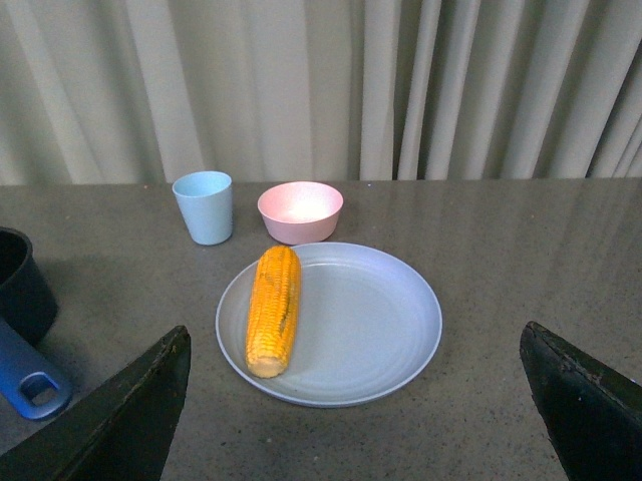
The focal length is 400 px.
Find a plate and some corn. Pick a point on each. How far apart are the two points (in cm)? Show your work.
Plate: at (368, 330), depth: about 40.6 cm
Corn: at (273, 316), depth: about 36.7 cm
Difference across the image: about 9.4 cm
Depth difference = 40.6 - 36.7 = 3.9 cm
Distance = sqrt(difference across the image^2 + depth difference^2) = sqrt(9.4^2 + 3.9^2) = 10.2 cm
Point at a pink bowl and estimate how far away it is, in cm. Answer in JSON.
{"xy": [299, 210], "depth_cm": 60.2}
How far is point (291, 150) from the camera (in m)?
0.68
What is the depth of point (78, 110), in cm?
63.7
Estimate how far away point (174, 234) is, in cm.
57.0
